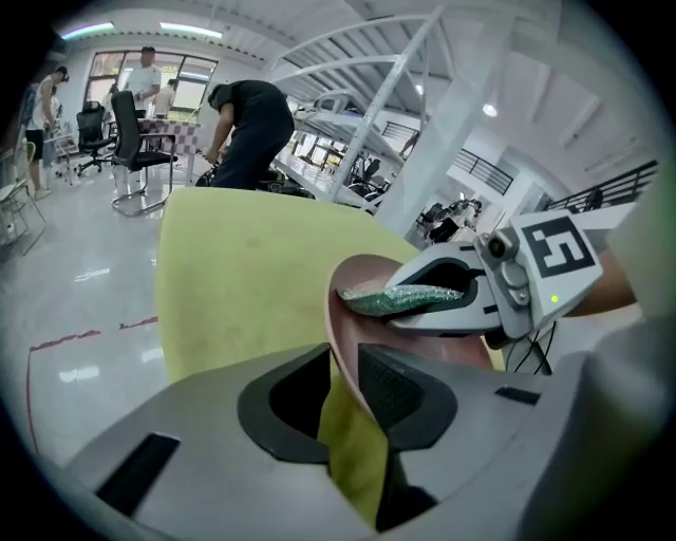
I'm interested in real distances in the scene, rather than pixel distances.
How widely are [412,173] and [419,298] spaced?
3.650 ft

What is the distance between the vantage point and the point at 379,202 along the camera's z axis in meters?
1.197

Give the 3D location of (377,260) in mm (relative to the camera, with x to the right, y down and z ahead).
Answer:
(55, -13, 245)

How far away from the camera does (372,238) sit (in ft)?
1.414

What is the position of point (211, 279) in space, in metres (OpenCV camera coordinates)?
(-0.125, 0.011, 0.127)

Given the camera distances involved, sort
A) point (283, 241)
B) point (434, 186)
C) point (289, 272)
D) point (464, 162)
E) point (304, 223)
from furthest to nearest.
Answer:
point (464, 162) → point (434, 186) → point (304, 223) → point (283, 241) → point (289, 272)

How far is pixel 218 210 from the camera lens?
8.16 inches

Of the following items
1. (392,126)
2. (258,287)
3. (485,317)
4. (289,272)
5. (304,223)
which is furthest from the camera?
(392,126)

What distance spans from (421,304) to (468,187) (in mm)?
7178

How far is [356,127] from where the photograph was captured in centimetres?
63.8

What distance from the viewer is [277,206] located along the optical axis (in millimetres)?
313

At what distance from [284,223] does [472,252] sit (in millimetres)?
286

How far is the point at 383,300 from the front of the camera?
0.423ft

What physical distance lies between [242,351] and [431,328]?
152mm

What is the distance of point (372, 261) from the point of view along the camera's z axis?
240 mm

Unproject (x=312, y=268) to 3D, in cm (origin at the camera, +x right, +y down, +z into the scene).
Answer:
(-4.2, 0.1, 21.9)

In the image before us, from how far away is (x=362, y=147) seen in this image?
1139mm

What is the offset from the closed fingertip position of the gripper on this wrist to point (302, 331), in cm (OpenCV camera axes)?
(-4.6, 0.6, 3.2)

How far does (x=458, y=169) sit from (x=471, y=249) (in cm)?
732.3

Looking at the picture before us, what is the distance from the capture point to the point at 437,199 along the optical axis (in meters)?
5.556

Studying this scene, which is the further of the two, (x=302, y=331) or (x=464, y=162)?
(x=464, y=162)

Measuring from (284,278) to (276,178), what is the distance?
2.039m

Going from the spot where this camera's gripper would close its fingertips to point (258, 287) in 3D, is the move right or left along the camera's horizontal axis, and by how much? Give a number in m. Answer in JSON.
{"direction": "left", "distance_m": 0.094}

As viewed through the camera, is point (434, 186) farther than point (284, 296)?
Yes

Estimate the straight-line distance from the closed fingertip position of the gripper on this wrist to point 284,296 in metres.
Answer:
0.090

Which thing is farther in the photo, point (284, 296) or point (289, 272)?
point (289, 272)
